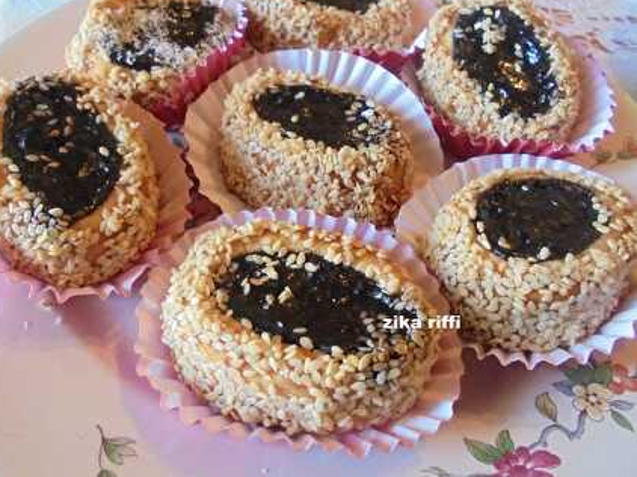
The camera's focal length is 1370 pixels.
Query: width check, the round sesame cookie at column 298, row 329 vs 0.092 m: is it wider
(Y/N)
Result: N
Query: Find the real distance, not the image one, between the round sesame cookie at column 298, row 329 and the chocolate center of cookie at column 310, row 301. Give it in metres.
Result: I'd say 0.007 m.
Query: What is the length of the pink paper cupcake liner at column 349, row 441 at its widest or tallest, whichever is longer? Give it in metres.
Result: 0.064 m.
Query: longest dimension the chocolate center of cookie at column 310, row 301
Give it in metres.
Result: I make the chocolate center of cookie at column 310, row 301 about 0.039 m.
